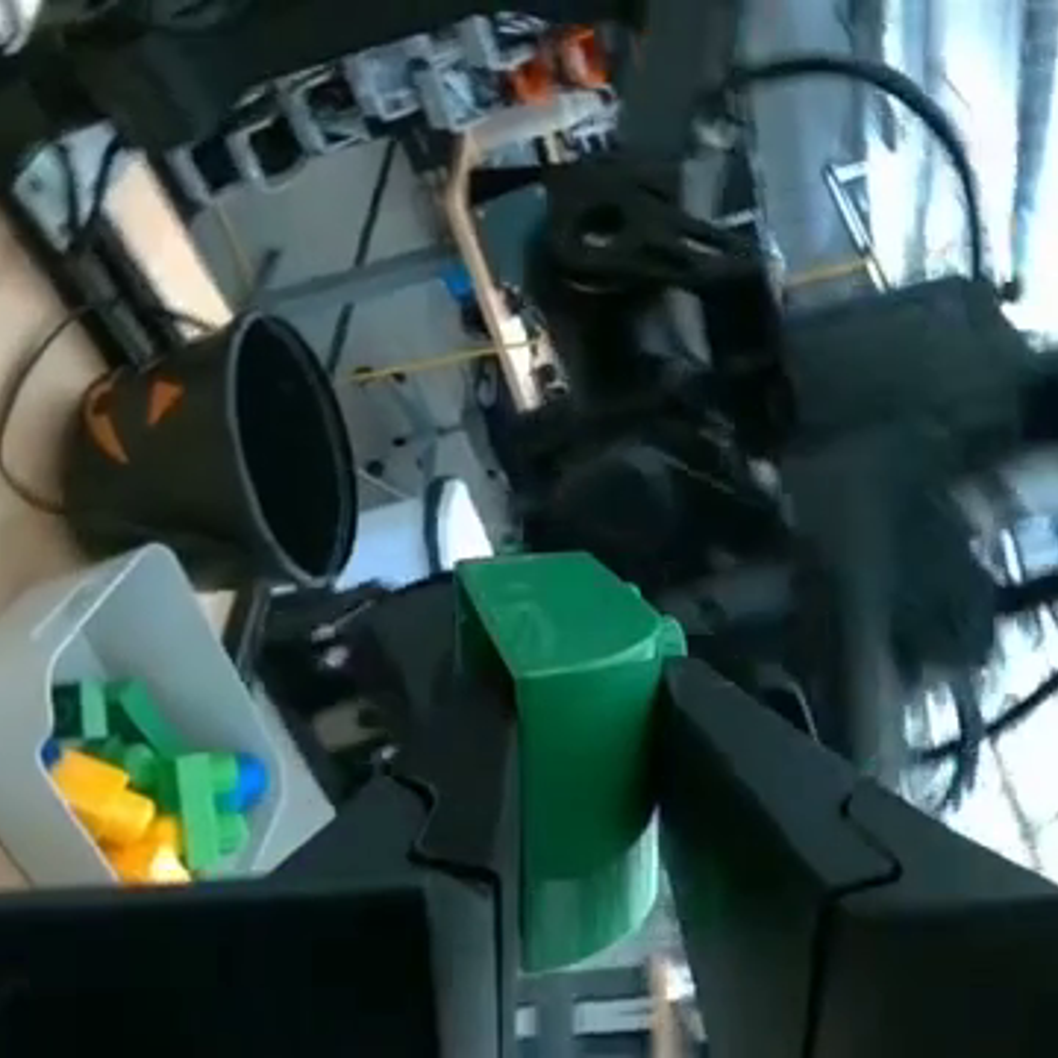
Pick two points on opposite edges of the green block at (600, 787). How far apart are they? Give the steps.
True span ≈ 4.4 cm
Edges: (560, 554), (627, 939)
Span in pixels = √((627 − 560)² + (939 − 554)²) = 391 px
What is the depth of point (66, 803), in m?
0.45
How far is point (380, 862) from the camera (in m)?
0.06
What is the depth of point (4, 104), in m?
0.53
